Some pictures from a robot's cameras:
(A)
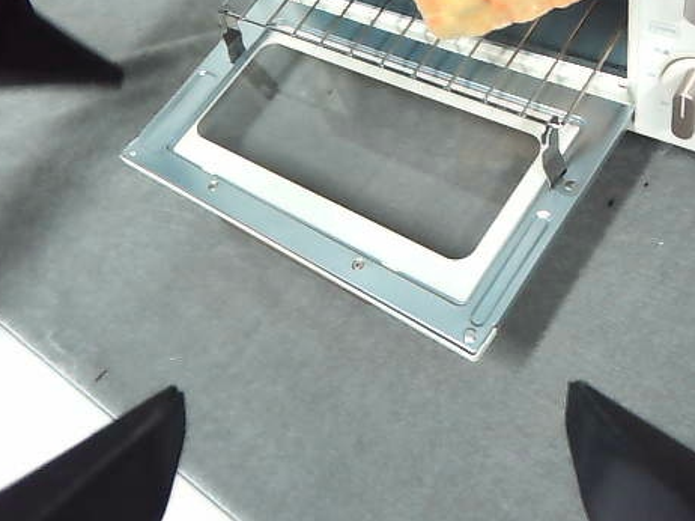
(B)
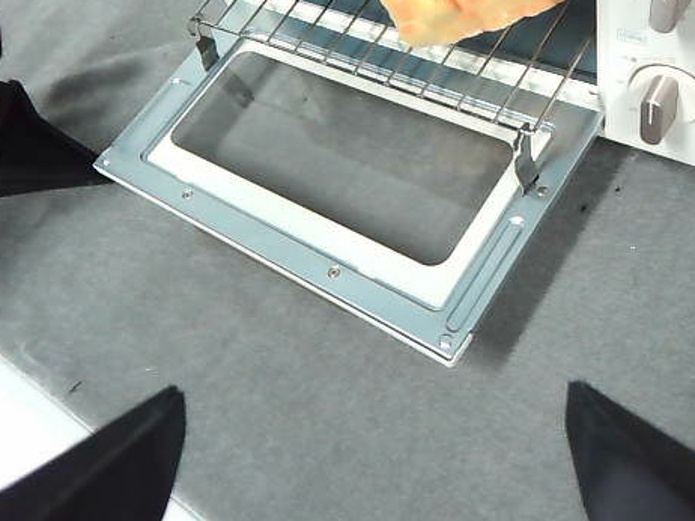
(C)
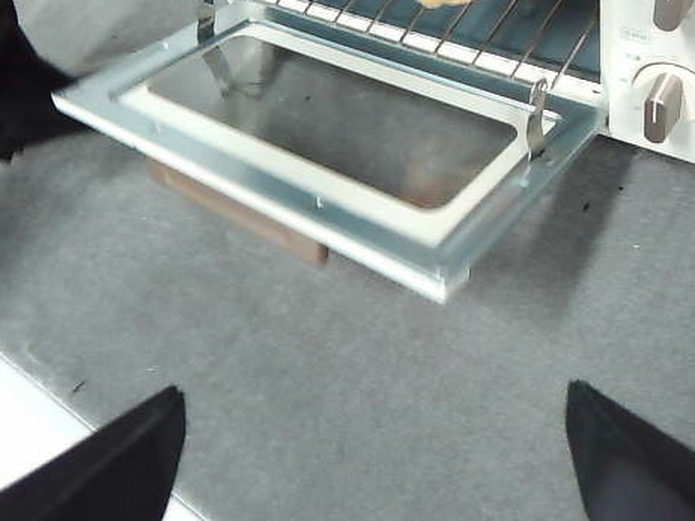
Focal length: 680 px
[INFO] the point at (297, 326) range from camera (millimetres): 410
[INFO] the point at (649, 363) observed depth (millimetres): 338
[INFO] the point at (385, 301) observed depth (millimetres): 399
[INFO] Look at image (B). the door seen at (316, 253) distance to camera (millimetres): 389
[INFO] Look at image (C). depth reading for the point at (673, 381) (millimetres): 331
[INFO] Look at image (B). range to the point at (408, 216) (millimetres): 424
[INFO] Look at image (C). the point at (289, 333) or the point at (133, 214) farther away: point at (133, 214)
